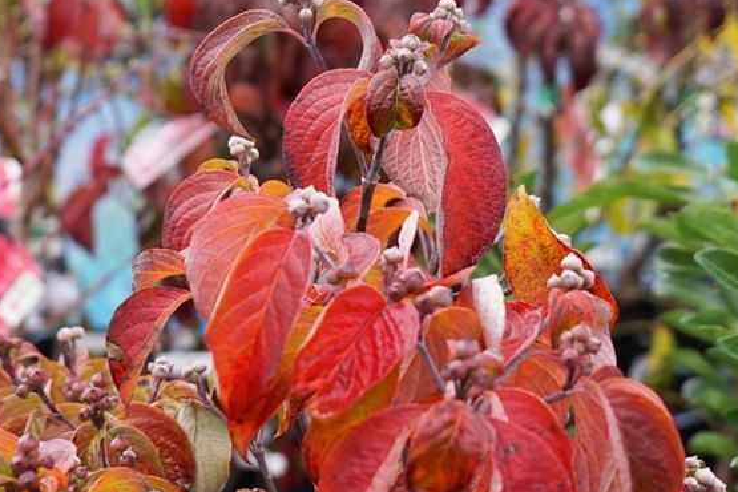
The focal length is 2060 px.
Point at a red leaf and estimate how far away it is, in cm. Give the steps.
Location: (257, 327)
Edges: (236, 447), (278, 229)
Apparent span = √((278 - 236)² + (447 - 229)²) = 222 px
Actual span ≈ 8.1 cm
Distance = focal length · actual span / apparent span = 2060 · 8.1 / 222 = 75.2 cm
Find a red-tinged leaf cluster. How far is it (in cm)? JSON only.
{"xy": [714, 3], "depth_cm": 211.3}
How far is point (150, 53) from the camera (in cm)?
224.6
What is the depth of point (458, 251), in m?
0.86
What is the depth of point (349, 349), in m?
0.75
